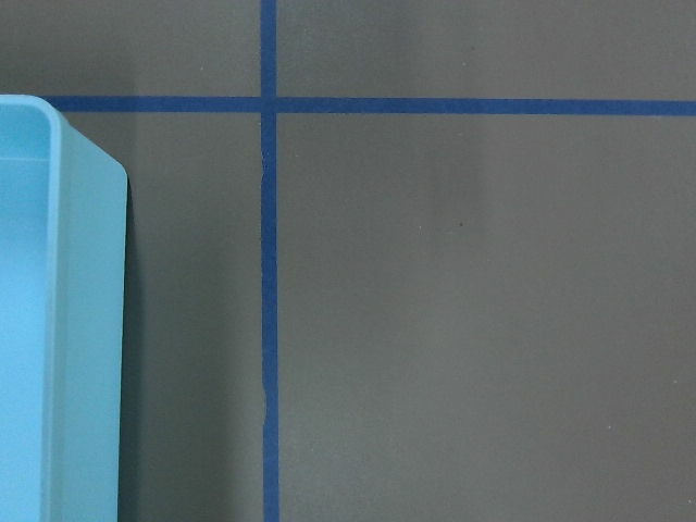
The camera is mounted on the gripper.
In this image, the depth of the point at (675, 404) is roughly 34.2 centimetres.
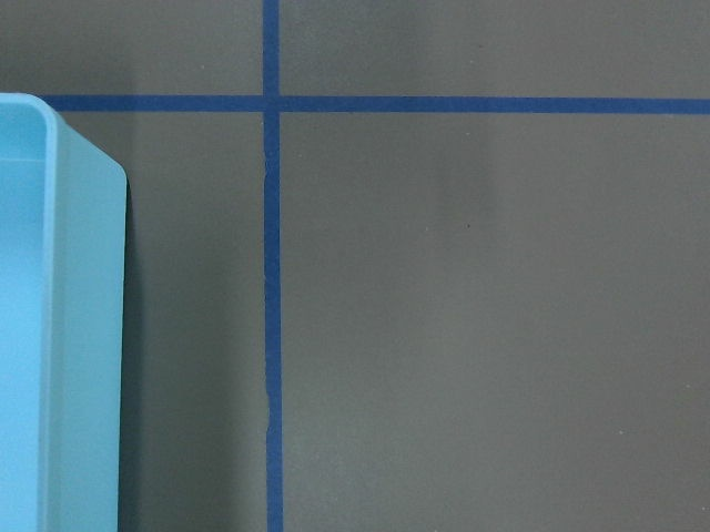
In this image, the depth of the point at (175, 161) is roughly 32.0 centimetres.
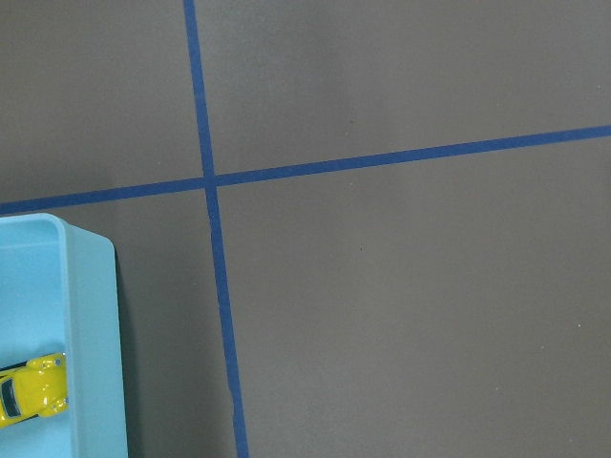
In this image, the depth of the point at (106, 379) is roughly 33.4 centimetres.
